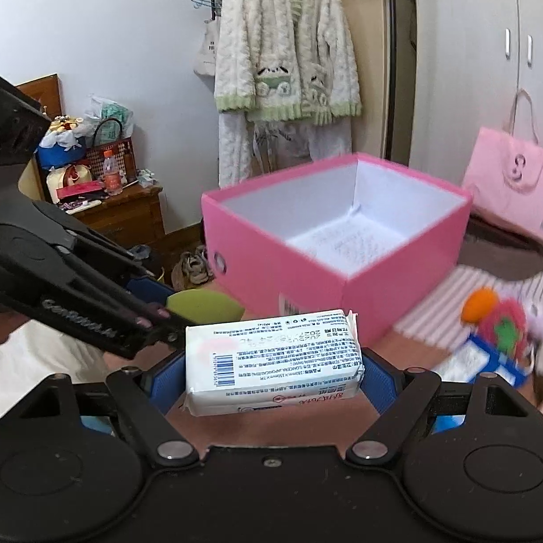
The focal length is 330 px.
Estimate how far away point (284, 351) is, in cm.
12.7
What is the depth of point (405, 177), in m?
0.44
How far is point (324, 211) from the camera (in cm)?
49.7
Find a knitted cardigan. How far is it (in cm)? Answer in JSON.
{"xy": [270, 76], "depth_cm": 93.4}
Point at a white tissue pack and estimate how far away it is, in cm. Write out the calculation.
Location: (297, 359)
Opposite edges: (186, 372), (360, 352)
Span in pixels = sqrt((360 - 186)^2 + (372 - 352)^2) = 175 px
Actual span: about 6.9 cm
Distance = focal length * actual span / span in pixels = 330 * 6.9 / 175 = 13.0 cm
